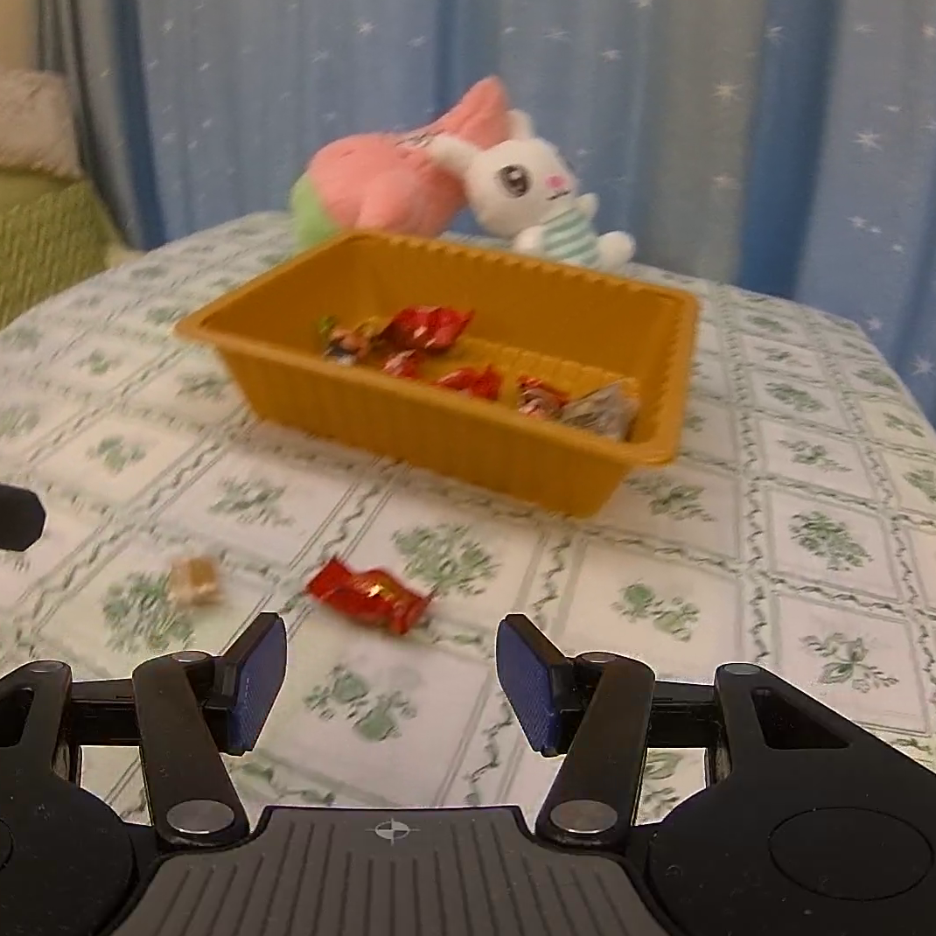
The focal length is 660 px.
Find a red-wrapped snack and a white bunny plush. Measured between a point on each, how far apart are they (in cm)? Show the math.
Red-wrapped snack: at (375, 598), depth ≈ 24.9 cm
White bunny plush: at (521, 187), depth ≈ 51.1 cm
Offset across the image ≈ 31.1 cm
Depth offset = 51.1 - 24.9 = 26.2 cm
Distance = √(offset across the image² + depth offset²) = √(31.1² + 26.2²) = 40.7 cm
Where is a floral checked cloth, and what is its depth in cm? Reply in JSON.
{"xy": [813, 535], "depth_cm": 30.3}
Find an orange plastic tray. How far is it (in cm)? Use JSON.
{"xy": [579, 330], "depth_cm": 43.2}
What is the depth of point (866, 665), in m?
0.229
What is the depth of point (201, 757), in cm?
6.7
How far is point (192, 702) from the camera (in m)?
0.079
